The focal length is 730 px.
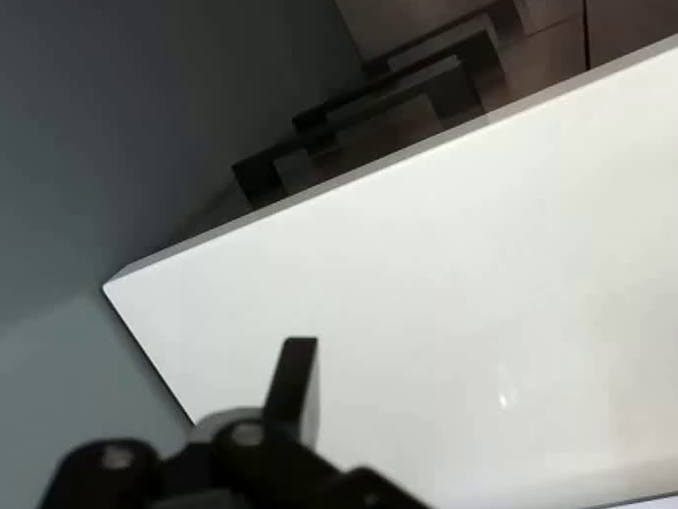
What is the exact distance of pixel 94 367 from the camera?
0.571 metres

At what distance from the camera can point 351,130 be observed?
0.676 meters

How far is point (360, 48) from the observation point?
1.330 m

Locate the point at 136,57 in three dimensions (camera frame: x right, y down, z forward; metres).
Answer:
(-0.203, -0.197, 0.755)

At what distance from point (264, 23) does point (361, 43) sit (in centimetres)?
32.8

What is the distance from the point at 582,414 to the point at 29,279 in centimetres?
41.7

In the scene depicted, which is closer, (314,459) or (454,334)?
(314,459)

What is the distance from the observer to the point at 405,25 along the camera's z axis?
1.289 m

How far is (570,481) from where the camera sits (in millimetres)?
542

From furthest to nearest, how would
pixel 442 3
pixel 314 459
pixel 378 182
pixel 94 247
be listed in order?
pixel 442 3 > pixel 94 247 > pixel 378 182 > pixel 314 459

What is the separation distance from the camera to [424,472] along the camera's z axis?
0.579m

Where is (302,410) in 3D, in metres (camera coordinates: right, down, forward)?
(-0.006, 0.027, 0.126)

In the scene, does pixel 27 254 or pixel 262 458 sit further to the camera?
pixel 27 254

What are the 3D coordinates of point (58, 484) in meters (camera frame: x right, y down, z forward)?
(-0.039, 0.032, 0.102)

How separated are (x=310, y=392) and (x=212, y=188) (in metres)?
0.664

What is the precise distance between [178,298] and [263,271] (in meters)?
0.080

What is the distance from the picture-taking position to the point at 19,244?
1.812 feet

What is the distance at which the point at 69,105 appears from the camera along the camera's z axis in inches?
25.56

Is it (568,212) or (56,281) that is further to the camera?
(56,281)

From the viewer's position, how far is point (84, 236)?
608mm

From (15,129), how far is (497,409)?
1.417 ft

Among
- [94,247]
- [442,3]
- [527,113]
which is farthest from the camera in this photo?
[442,3]

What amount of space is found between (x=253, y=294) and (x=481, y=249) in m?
0.176
